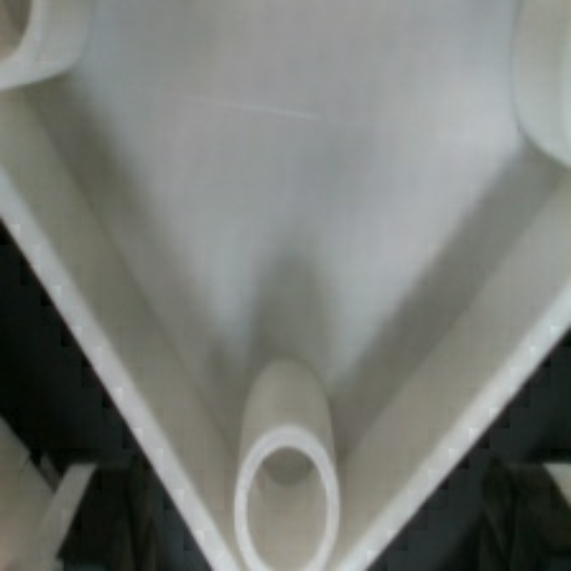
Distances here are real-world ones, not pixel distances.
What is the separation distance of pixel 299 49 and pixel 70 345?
0.096 m

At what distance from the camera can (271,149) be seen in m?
0.130

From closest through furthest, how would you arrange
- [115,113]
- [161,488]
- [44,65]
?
[44,65] < [115,113] < [161,488]

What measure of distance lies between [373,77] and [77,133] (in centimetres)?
9.3

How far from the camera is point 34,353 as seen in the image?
0.139m

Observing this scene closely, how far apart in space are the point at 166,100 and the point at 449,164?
9.2 centimetres

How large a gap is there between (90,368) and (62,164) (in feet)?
0.132

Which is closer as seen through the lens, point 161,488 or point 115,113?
point 115,113

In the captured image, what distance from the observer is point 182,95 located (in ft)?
0.414

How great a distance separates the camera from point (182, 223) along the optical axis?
0.133 metres

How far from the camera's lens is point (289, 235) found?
0.443 feet

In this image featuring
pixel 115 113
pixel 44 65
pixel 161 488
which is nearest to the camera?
pixel 44 65

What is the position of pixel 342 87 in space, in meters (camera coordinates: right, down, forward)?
(0.017, -0.034, 0.128)

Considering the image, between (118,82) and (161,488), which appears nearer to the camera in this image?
(118,82)

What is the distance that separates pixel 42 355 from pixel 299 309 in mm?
89

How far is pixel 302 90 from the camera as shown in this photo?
12.7 cm

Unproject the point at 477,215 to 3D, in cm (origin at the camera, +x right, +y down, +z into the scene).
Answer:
(6.3, -1.2, 13.6)

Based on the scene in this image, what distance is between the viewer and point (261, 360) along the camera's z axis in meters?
0.143

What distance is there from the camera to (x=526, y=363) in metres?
0.126

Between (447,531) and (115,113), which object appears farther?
(447,531)

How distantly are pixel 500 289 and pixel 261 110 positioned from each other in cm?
8.8

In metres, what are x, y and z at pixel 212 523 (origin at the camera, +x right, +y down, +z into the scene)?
(-0.027, 0.047, 0.140)

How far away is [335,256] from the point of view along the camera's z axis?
137 millimetres
